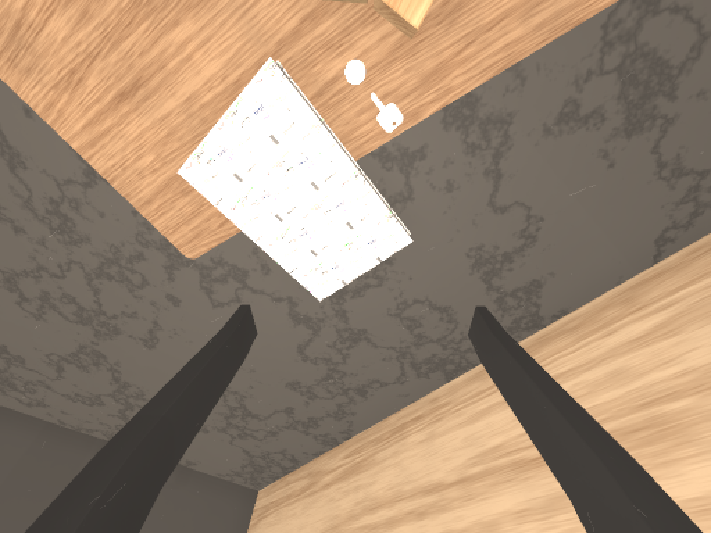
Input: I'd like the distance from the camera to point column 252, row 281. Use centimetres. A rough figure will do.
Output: 40
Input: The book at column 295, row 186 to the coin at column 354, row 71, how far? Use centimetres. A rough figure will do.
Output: 13
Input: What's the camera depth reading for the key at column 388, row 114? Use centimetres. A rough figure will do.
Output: 27
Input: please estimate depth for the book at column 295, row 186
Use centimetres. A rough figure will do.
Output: 30
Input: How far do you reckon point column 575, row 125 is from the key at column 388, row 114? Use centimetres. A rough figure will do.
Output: 20
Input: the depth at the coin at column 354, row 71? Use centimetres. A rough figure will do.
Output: 26
